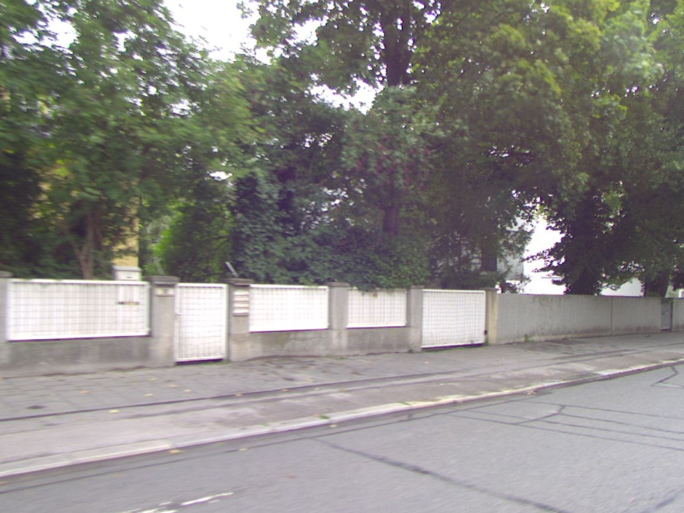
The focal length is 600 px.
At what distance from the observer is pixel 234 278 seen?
37.3 ft

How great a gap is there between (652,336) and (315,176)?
14.6 metres

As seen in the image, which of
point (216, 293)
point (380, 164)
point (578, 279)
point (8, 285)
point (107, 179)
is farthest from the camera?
point (578, 279)

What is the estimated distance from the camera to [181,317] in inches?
424

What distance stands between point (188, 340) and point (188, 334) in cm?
10

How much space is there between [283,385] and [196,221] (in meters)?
4.80

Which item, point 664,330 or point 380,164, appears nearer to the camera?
point 380,164

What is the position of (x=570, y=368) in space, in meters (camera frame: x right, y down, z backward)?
(4.97, 2.37, -13.39)

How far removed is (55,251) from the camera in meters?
10.2

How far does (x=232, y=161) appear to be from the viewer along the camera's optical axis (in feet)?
35.1

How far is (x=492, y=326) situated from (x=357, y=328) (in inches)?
212

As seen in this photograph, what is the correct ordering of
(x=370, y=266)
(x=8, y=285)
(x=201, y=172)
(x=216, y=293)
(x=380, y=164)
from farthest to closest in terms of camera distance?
(x=370, y=266) → (x=380, y=164) → (x=216, y=293) → (x=201, y=172) → (x=8, y=285)

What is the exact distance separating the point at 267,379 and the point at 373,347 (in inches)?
187

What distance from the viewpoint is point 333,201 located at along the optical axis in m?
13.9

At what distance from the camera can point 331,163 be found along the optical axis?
1366 centimetres

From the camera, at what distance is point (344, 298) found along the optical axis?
13.3m

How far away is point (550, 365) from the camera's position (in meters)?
13.5

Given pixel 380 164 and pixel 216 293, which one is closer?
pixel 216 293

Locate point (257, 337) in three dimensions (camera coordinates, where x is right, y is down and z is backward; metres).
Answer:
(-1.66, 1.52, -11.69)

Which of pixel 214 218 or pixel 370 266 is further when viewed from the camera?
pixel 370 266

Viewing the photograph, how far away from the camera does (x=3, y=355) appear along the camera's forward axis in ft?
27.9

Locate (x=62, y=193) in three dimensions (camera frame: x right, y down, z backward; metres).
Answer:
(-4.24, -0.91, -8.95)

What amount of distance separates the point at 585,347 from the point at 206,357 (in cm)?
1135
